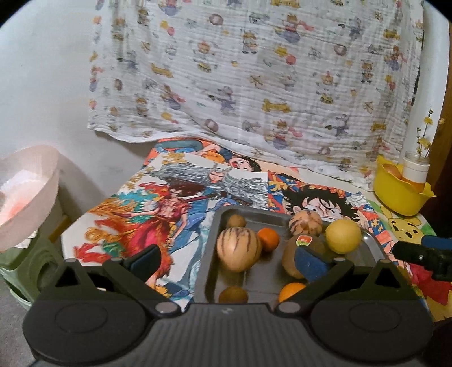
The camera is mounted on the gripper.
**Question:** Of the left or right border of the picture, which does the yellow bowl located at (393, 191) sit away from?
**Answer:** left

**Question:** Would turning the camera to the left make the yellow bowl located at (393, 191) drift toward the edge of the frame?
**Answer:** yes

